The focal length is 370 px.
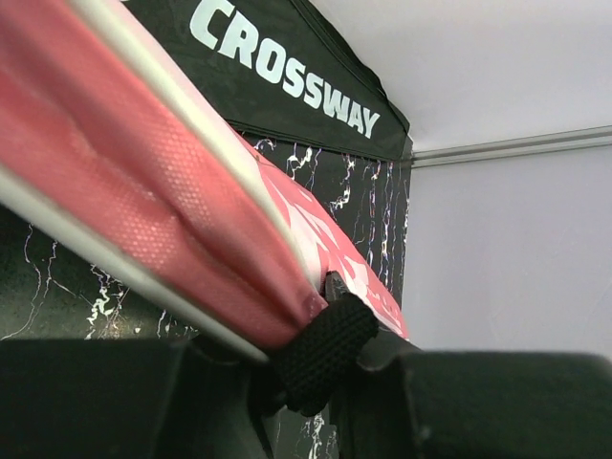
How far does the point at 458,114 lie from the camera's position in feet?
2.229

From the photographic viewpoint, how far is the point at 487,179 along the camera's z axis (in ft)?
2.500

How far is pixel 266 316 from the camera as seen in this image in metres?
0.085

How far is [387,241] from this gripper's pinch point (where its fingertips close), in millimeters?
548

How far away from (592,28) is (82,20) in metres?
0.597

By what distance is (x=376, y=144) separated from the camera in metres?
0.630

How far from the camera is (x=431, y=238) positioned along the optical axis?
31.40 inches

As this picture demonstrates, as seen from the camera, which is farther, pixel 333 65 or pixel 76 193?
pixel 333 65

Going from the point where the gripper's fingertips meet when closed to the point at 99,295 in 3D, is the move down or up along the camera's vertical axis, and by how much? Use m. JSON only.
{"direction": "down", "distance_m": 0.026}

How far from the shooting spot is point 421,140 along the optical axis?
2.589ft

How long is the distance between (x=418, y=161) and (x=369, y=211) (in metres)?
0.298

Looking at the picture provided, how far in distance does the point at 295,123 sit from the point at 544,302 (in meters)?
0.550

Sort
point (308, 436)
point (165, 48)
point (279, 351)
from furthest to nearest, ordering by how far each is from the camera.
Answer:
point (308, 436) > point (165, 48) > point (279, 351)

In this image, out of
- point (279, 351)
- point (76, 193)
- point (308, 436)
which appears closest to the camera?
point (76, 193)

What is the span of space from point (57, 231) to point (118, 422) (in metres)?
0.045

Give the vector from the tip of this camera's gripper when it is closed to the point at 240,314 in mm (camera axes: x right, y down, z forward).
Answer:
(-13, -2, -68)

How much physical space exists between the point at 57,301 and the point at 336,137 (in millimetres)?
398

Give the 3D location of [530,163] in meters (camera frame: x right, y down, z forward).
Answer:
(0.437, -0.137, 0.725)

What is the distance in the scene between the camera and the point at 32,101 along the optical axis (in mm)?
61

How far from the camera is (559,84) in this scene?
0.565 meters

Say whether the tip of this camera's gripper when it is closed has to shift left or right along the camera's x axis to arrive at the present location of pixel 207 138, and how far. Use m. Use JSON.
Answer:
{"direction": "left", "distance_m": 0.019}

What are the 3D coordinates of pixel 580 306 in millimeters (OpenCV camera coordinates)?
(468, 126, 630)

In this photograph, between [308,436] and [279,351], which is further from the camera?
[308,436]

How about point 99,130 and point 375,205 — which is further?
point 375,205

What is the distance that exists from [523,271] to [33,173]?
777 millimetres

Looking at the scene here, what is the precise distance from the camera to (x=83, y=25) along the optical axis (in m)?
0.061

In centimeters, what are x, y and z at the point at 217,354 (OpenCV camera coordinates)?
(-1.7, 2.3, 7.0)
